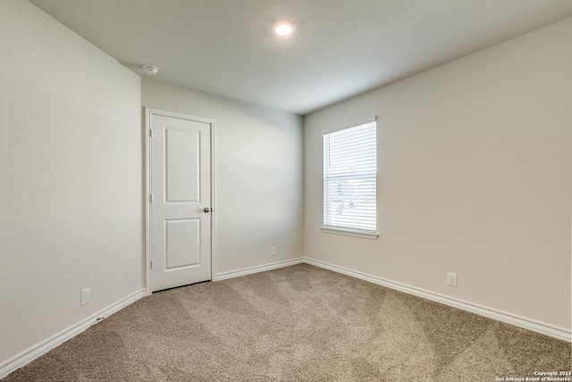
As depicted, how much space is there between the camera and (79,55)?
91.0 inches

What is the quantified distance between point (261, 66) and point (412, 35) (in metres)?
1.41

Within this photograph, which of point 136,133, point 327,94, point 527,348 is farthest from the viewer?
point 327,94

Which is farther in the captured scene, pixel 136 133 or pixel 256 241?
pixel 256 241

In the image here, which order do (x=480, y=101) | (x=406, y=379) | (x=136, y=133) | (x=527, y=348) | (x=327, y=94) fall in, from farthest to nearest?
1. (x=327, y=94)
2. (x=136, y=133)
3. (x=480, y=101)
4. (x=527, y=348)
5. (x=406, y=379)

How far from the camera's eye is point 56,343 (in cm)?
205

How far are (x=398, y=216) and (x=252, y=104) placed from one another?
98.3 inches

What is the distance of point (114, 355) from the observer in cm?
192

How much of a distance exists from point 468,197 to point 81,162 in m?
3.49

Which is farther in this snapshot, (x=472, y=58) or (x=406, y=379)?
(x=472, y=58)

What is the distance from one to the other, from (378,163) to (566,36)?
1845 mm

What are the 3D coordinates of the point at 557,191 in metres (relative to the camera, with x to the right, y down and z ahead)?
(2.09, 0.00, 2.12)

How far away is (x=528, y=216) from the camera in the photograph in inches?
88.7

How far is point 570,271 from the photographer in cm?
205

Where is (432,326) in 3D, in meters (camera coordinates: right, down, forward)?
(1.22, 1.13, 2.29)

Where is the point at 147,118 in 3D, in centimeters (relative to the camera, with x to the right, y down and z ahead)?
(-157, -82, 311)

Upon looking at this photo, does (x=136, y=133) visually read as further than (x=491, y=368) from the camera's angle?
Yes

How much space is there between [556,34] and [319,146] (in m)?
2.72

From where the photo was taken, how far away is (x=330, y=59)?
2670 mm

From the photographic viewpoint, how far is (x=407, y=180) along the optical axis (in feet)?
10.2

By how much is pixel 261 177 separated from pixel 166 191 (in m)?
1.35

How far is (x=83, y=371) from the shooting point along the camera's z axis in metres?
1.75

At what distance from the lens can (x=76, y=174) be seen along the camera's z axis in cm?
228
